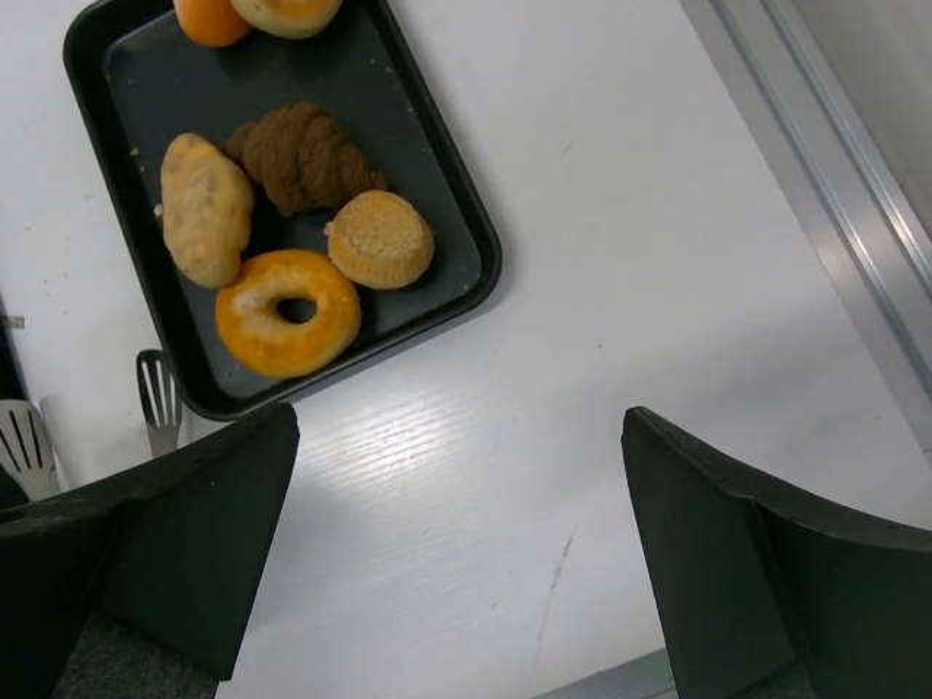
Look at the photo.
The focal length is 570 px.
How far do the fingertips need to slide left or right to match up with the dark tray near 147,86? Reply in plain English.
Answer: 26 centimeters left, more or less.
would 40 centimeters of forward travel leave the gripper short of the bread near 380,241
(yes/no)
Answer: no
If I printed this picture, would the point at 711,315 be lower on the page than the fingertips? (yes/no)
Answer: No.
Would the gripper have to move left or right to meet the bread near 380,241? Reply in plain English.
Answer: left
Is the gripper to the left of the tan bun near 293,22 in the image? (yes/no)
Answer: no
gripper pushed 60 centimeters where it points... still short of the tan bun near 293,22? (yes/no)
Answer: no
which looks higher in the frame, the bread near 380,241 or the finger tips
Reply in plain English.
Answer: In the frame, the bread near 380,241 appears higher than the finger tips.
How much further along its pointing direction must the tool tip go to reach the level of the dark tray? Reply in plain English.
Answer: The dark tray: 36 centimeters.
